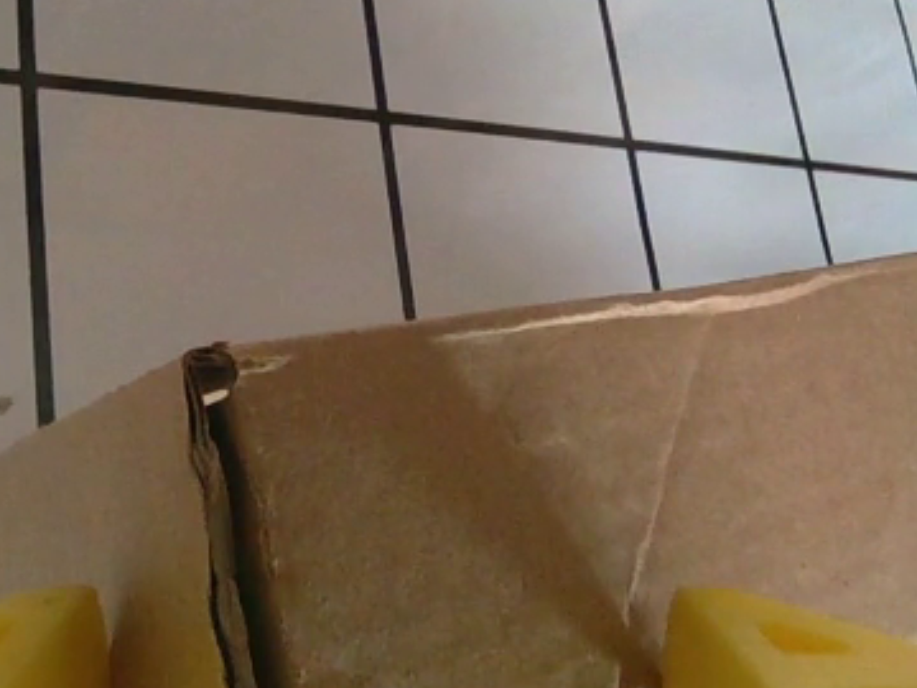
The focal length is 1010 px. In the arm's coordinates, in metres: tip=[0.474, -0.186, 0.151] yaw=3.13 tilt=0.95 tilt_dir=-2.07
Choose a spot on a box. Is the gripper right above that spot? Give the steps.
Box: at (385, 556)
Where the gripper would land: (382, 635)
Gap right in the image ~ -0.009 m
Gap up in the image ~ 0.007 m
Image right, in the arm's axes = (cos(yaw), sin(yaw)) = (cos(3.13), sin(3.13)) = (-1.000, 0.012)
Image up, in the arm's axes = (-sin(yaw), cos(yaw)) = (-0.012, -1.000)
Move = gap right * image right + gap up * image up = -0.009 * (-1.000, 0.012) + 0.007 * (-0.012, -1.000) = (0.009, -0.007) m
New position = tip + move = (0.474, -0.186) + (0.009, -0.007) = (0.483, -0.193) m
Length of the move = sqrt(0.009**2 + (-0.007)**2) = 0.011 m
Lined up (within 0.02 m)? 0.011 < 0.02, so yes
